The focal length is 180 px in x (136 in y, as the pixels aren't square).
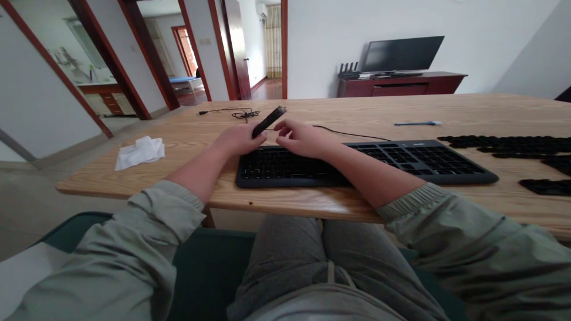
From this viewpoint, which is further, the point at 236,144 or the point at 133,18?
the point at 133,18

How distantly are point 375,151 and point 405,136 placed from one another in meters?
0.136

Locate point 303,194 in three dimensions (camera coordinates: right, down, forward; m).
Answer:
(0.027, 0.072, 0.319)

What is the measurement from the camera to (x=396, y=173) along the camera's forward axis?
10.77 inches

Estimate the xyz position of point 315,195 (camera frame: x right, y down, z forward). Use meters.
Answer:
(0.046, 0.072, 0.320)

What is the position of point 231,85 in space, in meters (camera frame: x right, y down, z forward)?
(-0.807, -1.511, 2.501)

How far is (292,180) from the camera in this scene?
33.8 cm

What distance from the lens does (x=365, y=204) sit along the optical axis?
0.311 m

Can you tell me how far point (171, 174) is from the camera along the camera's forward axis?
27.6 cm

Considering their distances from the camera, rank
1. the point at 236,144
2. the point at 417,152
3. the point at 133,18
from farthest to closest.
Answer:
the point at 133,18
the point at 417,152
the point at 236,144

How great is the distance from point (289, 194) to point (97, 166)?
1.528ft

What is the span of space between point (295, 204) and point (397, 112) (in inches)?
23.98

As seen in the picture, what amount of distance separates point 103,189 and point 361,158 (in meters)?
0.476

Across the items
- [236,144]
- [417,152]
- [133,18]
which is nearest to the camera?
[236,144]

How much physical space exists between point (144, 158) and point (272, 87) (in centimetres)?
588.2

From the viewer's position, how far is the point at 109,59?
5.468 ft

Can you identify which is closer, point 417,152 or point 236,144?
point 236,144

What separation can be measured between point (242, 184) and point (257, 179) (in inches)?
1.17

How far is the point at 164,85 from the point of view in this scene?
237.4 cm

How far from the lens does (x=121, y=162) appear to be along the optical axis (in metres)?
0.386

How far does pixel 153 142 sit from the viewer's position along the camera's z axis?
0.442 m

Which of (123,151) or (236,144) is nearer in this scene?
(236,144)

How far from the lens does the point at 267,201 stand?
305 mm
